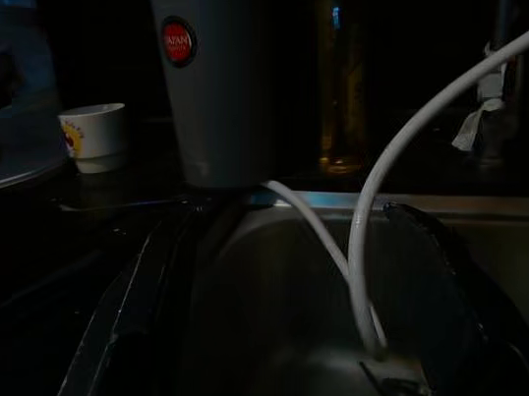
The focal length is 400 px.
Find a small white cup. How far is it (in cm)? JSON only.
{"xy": [92, 136], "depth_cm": 51.2}
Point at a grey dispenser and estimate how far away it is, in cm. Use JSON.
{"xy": [215, 77], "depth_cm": 39.3}
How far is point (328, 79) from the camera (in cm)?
42.1
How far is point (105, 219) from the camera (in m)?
0.385
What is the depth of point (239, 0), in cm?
37.5
